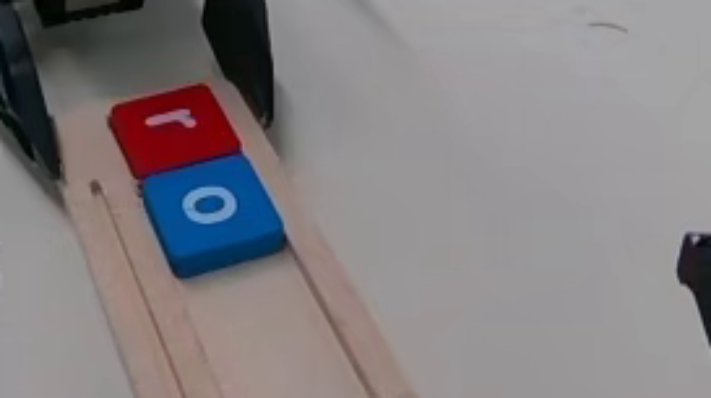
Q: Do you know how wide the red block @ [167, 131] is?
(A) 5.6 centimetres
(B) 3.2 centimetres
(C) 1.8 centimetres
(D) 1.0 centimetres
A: (B) 3.2 centimetres
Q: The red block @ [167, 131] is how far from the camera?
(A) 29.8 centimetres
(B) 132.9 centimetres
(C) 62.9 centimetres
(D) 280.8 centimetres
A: (A) 29.8 centimetres
